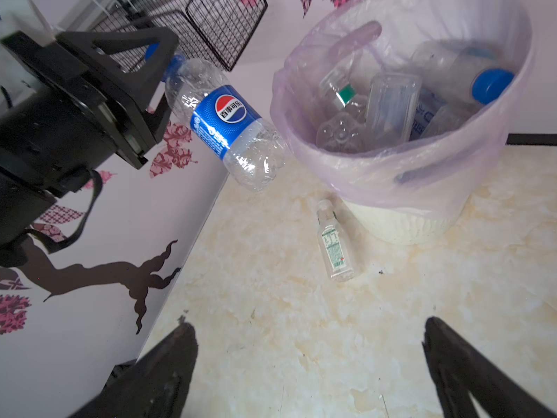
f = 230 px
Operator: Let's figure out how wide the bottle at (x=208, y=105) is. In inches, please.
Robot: Around 2.0 inches.
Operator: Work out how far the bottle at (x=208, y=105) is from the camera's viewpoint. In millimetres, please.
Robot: Around 208 millimetres.
